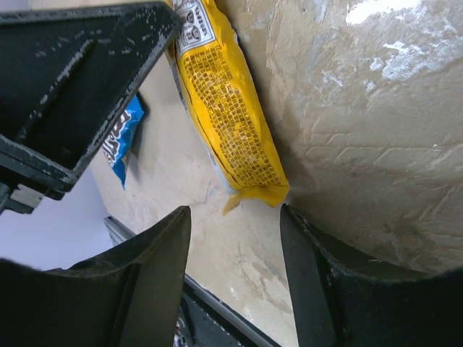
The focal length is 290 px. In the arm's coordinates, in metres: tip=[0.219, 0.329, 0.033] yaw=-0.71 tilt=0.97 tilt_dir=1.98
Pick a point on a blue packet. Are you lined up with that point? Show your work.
Blue packet: at (116, 147)
Going straight down, the gripper lands at: (266, 197)
Gap right in the picture ≈ -0.185 m
Gap up in the picture ≈ -0.023 m (measured in the arm's xy plane; from this camera angle, the point appears above the landing spot)
Picture right, in the arm's axes = (cos(yaw), sin(yaw)) = (cos(-0.71), sin(-0.71)) = (0.758, -0.652)
Picture up, in the arm's axes = (-sin(yaw), cos(yaw)) = (0.652, 0.758)
Move = gap right * picture right + gap up * picture up = -0.185 * (0.758, -0.652) + (-0.023) * (0.652, 0.758) = (-0.155, 0.103) m
New position = tip + move = (0.219, 0.329) + (-0.155, 0.103) = (0.064, 0.432) m
Distance to move = sqrt((-0.155)^2 + 0.103^2) = 0.186 m
Lined up (within 0.02 m)? 0.186 >= 0.02, so no
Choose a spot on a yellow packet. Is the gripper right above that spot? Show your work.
Yellow packet: at (218, 87)
Going straight down, the gripper lands at: (266, 197)
Gap right in the picture ≈ -0.010 m
Gap up in the picture ≈ 0.062 m
Picture right, in the arm's axes = (cos(yaw), sin(yaw)) = (cos(-0.71), sin(-0.71)) = (0.758, -0.652)
Picture up, in the arm's axes = (-sin(yaw), cos(yaw)) = (0.652, 0.758)
Move = gap right * picture right + gap up * picture up = -0.010 * (0.758, -0.652) + 0.062 * (0.652, 0.758) = (0.033, 0.054) m
New position = tip + move = (0.219, 0.329) + (0.033, 0.054) = (0.252, 0.383) m
Distance to move = sqrt(0.033^2 + 0.054^2) = 0.063 m
Lined up (within 0.02 m)? 0.063 >= 0.02, so no
